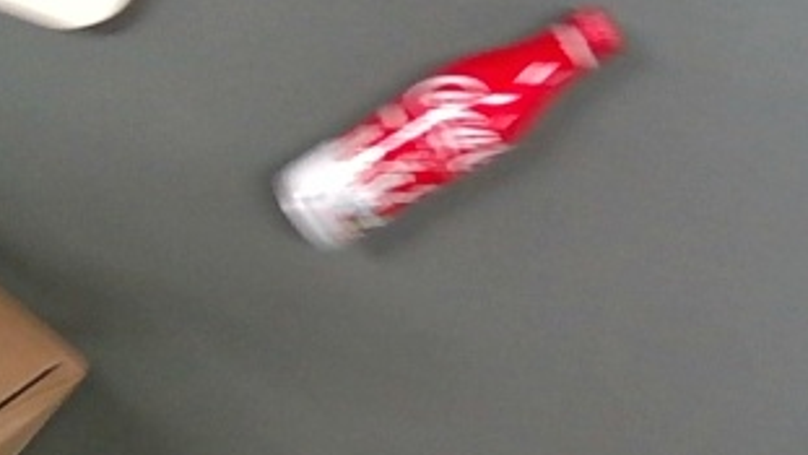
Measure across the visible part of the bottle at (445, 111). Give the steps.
Physical span ~ 5.3 cm
Endpoints: (427, 80), (479, 167)
Span in pixels = sqrt((479 - 427)**2 + (167 - 80)**2) = 101 px
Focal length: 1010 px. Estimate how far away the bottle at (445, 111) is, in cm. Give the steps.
Distance from the camera = focal length * physical span / span in pixels = 1010 * 5.3 / 101 = 53.0 cm
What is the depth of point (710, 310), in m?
0.575
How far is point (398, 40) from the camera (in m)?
0.541
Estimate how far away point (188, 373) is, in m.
0.598
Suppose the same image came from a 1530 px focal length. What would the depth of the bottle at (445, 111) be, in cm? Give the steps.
Distance from the camera = focal length * physical span / span in pixels = 1530 * 5.3 / 101 = 80.3 cm
